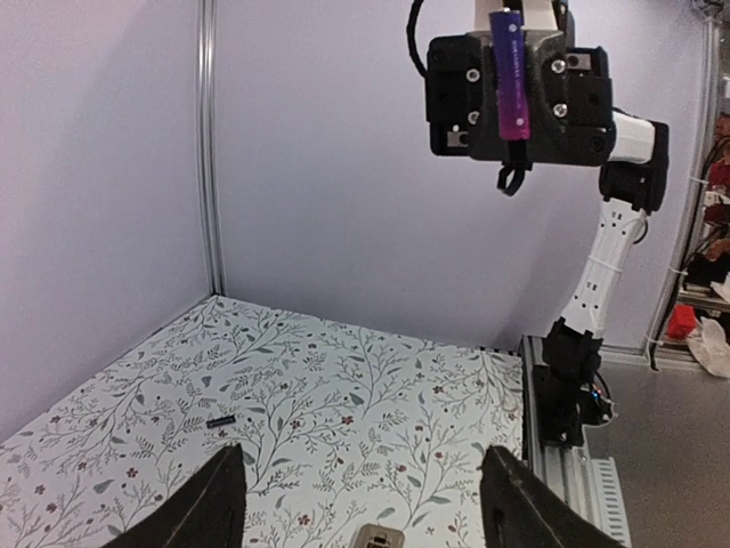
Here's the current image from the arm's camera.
Find the depth of the surface at column 273, row 484. Give it in cm. Digits only.
42.1
Which object has the greater depth, the surface at column 76, row 435 or the surface at column 532, row 304?
surface at column 532, row 304
Report the depth value at the surface at column 332, row 43. Give it in cm. Digits only.
66.9
Distance from camera: which is greater, the surface at column 254, row 275 or the surface at column 455, row 408?
surface at column 254, row 275
Looking at this photo, what's the depth of the surface at column 115, row 227 (cm)? Digits only.
61.9
Can you estimate how far the surface at column 115, row 227 is from the surface at column 273, row 484 (cm)? Digits only.
52.4
